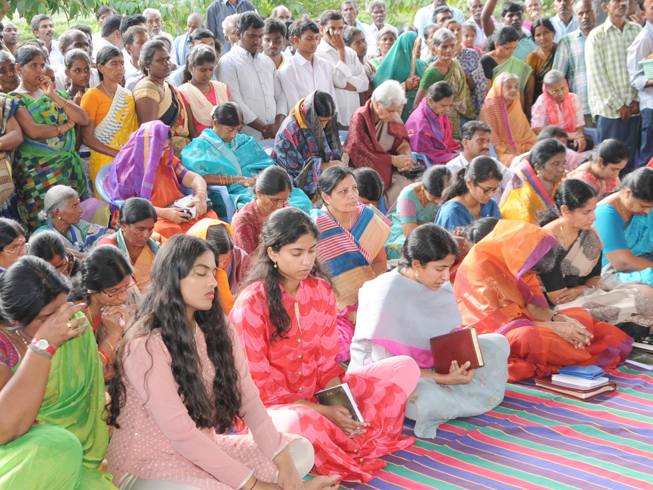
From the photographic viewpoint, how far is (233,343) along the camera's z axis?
94.0 inches

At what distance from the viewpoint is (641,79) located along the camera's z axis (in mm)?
6582

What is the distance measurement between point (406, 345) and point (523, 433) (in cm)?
69

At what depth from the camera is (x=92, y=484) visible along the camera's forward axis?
206cm

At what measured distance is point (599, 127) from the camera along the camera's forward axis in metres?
6.95

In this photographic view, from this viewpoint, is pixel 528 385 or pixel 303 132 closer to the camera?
pixel 528 385

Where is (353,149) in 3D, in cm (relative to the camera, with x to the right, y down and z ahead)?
(26, -91, 606)

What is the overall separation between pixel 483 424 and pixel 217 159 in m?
2.96

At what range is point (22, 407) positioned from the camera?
1.93 meters

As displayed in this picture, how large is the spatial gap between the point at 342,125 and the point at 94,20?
8481 mm

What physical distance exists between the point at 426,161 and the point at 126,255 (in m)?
3.84

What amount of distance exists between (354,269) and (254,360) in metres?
1.55

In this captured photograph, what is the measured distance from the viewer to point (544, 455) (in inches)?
109

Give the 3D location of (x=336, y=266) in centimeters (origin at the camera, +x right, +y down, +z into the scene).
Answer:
(6, 14, 415)

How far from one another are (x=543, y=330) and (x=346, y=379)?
1360 millimetres

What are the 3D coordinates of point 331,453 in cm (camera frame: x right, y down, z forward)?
(2, 86, 261)

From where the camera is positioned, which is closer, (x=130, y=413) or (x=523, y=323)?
(x=130, y=413)

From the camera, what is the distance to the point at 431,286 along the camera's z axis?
324cm

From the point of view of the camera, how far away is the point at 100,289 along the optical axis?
9.39ft

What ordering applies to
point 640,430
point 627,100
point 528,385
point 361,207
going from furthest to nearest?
point 627,100 > point 361,207 > point 528,385 > point 640,430

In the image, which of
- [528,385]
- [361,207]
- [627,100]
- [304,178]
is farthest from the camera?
[627,100]

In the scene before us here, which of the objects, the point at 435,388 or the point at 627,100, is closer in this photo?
the point at 435,388

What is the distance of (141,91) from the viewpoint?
4.91 meters
